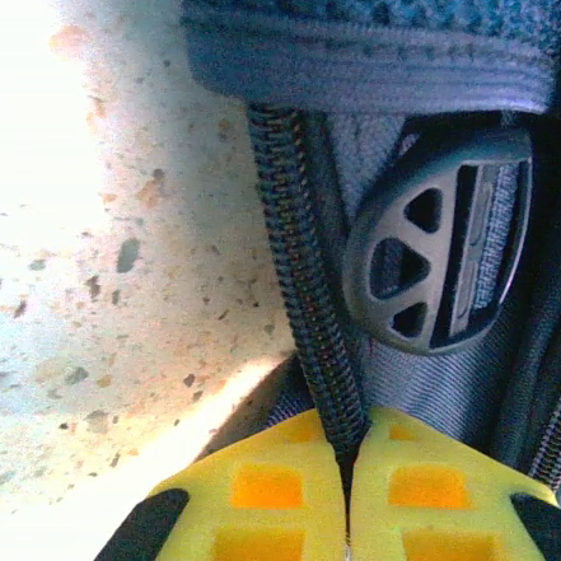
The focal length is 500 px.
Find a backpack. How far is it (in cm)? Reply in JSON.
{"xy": [500, 135], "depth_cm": 6.9}
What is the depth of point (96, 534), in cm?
8.6
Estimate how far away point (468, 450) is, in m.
0.072
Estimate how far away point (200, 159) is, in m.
0.079
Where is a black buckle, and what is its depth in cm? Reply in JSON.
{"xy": [421, 223], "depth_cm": 6.9}
